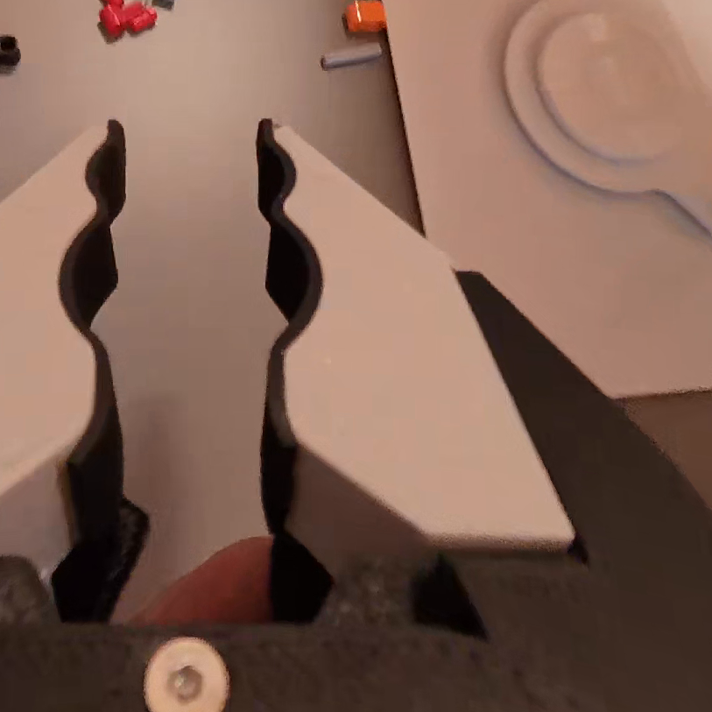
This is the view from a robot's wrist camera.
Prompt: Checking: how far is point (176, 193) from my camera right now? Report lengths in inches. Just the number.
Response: 8.8

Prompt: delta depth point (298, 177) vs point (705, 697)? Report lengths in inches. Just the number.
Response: 1.7

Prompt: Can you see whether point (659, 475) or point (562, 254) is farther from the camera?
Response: point (562, 254)

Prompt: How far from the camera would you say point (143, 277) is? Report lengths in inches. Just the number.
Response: 8.6

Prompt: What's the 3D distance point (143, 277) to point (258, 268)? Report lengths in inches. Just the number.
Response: 1.5

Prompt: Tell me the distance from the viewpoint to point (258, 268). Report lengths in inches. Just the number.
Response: 9.2

